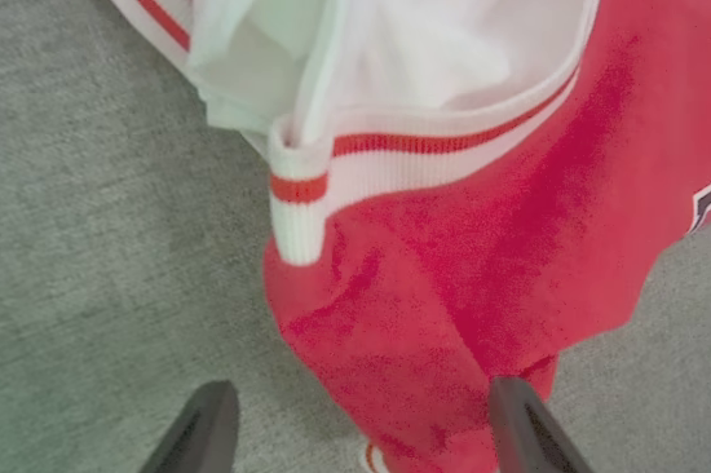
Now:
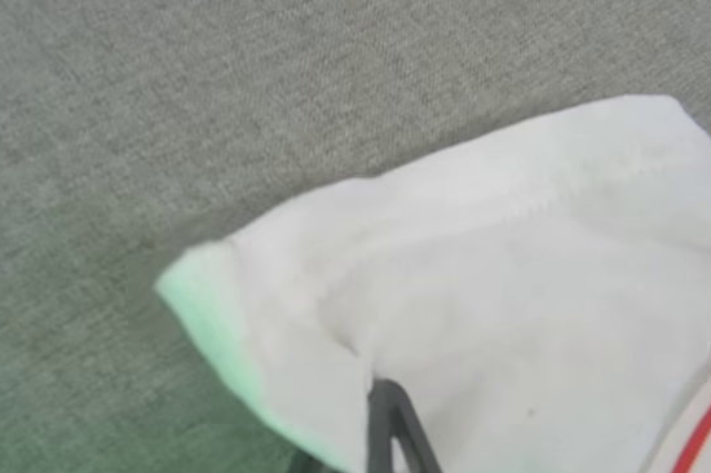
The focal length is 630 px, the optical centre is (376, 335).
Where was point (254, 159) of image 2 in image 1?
out of view
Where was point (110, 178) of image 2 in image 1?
out of view
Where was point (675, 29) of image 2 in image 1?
out of view
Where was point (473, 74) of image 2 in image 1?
out of view
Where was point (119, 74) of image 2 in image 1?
out of view
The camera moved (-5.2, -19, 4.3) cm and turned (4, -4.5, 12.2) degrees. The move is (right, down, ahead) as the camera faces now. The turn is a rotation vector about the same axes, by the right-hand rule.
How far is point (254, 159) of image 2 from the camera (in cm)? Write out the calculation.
Same point in image 1: out of view, so can't triangulate
Depth by eye ≈ 13.8 cm
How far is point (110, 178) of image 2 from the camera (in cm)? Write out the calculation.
Same point in image 1: out of view, so can't triangulate
Depth by eye ≈ 12.7 cm
